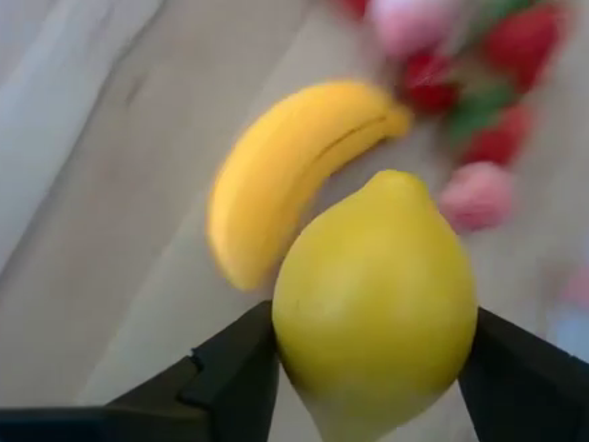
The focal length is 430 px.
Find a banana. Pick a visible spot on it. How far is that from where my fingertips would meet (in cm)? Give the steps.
Where the fingertips would meet: pixel (365, 320), depth ≈ 11.0 cm
Banana: pixel (323, 126), depth ≈ 15.8 cm
Forward = object depth − fingertip depth = 15.8 − 11.0 = 4.8 cm
Right of the fingertips ≈ -1.1 cm
Down from the fingertips ≈ -6.2 cm
Total distance = √(forward² + right² + down²) = √(4.8² + (-1.1)² + (-6.2)²) = 7.9 cm
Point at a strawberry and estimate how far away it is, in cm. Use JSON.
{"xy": [498, 140], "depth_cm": 16.8}
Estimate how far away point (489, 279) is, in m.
0.191
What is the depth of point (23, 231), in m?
0.171
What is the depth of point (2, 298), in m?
0.169
